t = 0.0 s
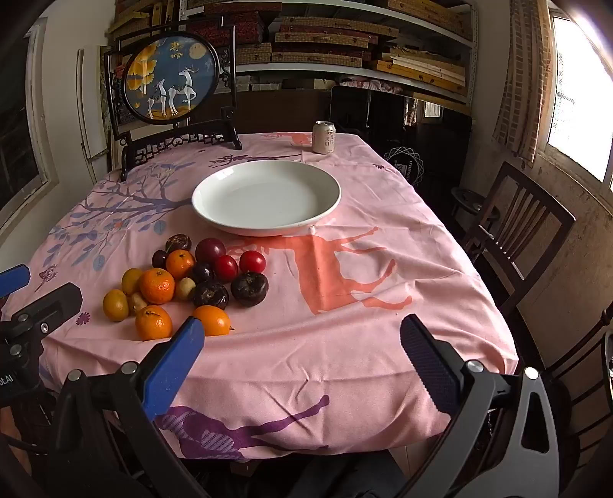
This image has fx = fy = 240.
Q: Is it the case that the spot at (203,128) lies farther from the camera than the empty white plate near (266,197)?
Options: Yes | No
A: Yes
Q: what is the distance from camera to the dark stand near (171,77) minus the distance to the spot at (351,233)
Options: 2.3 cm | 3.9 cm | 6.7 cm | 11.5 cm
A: 11.5 cm
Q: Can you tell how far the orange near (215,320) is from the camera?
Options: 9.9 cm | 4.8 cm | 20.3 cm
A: 20.3 cm
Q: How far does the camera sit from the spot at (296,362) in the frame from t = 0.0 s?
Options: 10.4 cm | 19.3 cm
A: 19.3 cm
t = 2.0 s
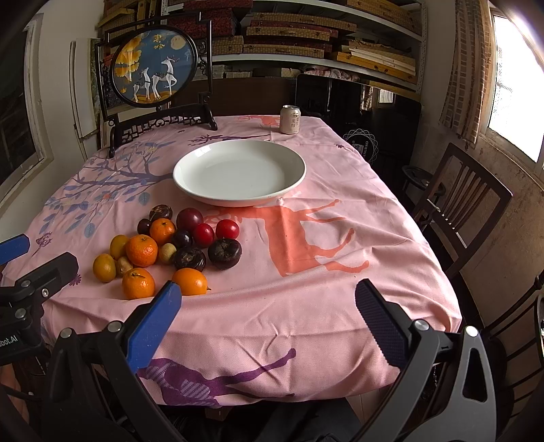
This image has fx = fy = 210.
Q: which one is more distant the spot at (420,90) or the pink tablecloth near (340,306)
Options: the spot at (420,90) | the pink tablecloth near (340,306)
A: the spot at (420,90)
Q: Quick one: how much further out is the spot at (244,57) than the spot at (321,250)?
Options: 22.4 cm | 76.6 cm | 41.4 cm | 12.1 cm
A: 76.6 cm
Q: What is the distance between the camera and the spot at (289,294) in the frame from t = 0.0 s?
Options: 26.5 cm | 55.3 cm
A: 26.5 cm
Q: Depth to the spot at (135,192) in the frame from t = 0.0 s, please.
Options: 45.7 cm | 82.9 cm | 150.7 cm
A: 45.7 cm
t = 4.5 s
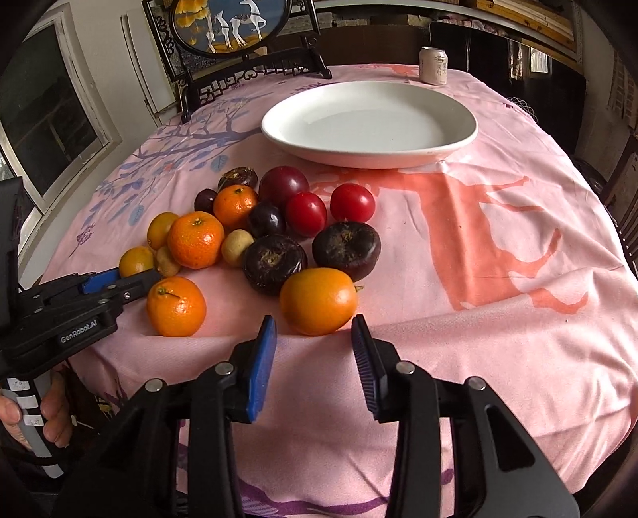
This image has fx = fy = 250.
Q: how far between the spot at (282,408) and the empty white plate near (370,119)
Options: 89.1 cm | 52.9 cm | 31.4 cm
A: 31.4 cm
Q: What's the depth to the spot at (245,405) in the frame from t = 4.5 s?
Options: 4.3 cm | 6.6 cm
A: 6.6 cm
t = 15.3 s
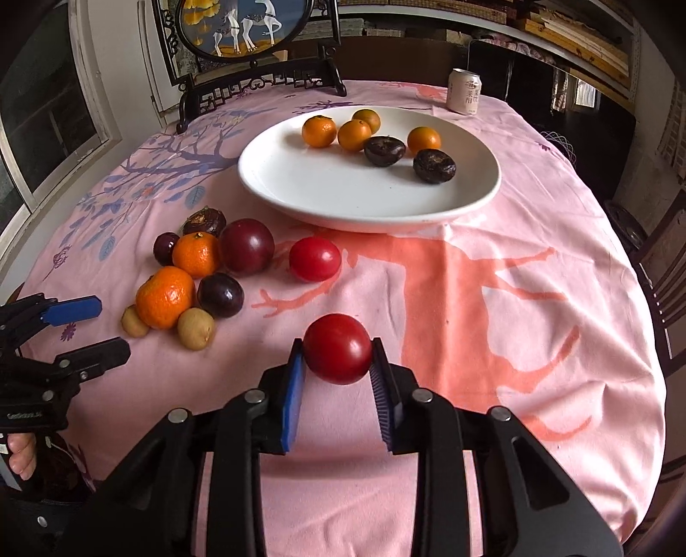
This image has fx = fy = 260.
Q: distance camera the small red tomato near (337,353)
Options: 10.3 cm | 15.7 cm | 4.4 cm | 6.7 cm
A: 10.3 cm
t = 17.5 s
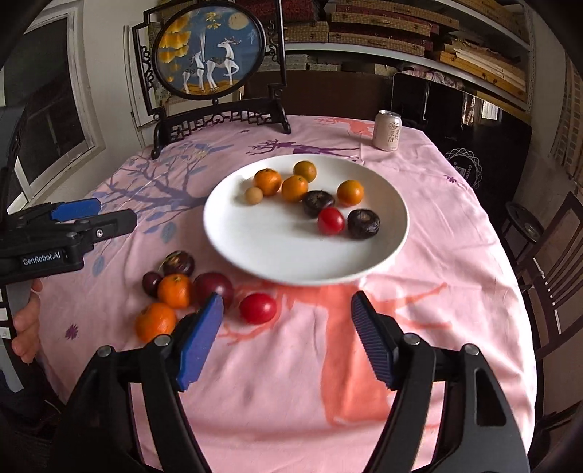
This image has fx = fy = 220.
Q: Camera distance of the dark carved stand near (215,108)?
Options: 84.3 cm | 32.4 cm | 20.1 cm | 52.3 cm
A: 52.3 cm
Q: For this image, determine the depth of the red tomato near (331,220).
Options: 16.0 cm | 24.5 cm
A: 24.5 cm
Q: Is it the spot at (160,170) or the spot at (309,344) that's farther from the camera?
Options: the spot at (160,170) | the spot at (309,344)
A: the spot at (160,170)
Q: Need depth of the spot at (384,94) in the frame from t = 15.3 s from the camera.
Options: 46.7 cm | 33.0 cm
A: 46.7 cm
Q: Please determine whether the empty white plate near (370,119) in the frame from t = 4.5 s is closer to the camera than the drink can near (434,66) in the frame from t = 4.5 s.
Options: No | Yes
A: Yes
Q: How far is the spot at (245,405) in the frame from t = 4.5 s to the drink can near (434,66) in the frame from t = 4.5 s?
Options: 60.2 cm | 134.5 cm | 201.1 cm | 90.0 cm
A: 60.2 cm
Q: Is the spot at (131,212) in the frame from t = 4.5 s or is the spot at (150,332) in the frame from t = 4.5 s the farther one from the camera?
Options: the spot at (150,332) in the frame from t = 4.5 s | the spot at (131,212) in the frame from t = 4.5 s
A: the spot at (131,212) in the frame from t = 4.5 s
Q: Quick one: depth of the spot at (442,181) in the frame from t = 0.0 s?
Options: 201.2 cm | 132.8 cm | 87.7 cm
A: 132.8 cm
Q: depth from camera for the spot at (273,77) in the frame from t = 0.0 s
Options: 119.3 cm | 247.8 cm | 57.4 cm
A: 119.3 cm
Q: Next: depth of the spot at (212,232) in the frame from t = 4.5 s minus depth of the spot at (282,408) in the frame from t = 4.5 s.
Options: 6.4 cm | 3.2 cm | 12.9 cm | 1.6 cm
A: 6.4 cm
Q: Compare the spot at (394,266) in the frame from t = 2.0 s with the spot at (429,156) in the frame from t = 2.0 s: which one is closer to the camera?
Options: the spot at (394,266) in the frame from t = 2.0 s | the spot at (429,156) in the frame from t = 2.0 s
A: the spot at (394,266) in the frame from t = 2.0 s
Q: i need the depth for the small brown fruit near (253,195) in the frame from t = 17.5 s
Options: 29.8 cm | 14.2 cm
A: 29.8 cm
